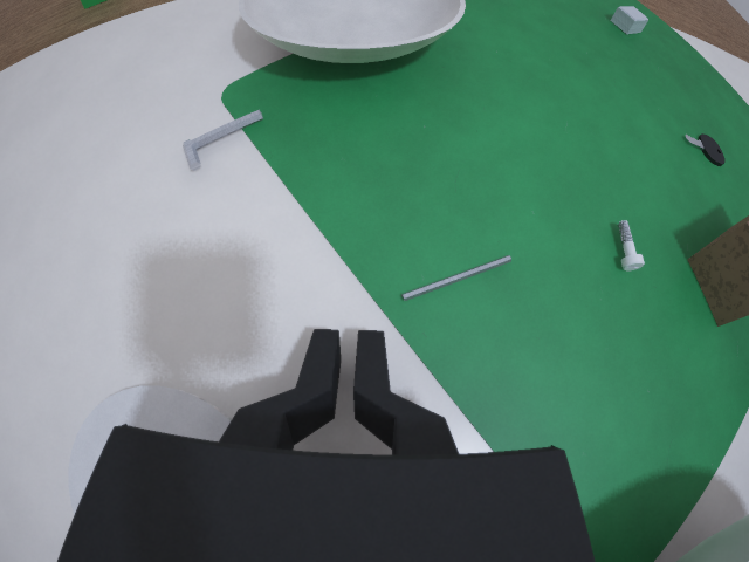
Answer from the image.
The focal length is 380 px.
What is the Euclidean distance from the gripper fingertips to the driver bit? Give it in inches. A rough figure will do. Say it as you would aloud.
two inches
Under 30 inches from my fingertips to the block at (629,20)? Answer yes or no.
yes
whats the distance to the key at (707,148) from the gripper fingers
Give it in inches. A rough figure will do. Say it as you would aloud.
eleven inches
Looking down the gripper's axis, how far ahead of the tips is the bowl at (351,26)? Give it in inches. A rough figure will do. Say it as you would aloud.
six inches
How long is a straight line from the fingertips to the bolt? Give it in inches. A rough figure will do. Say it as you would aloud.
five inches
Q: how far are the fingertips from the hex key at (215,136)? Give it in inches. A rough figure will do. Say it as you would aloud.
five inches
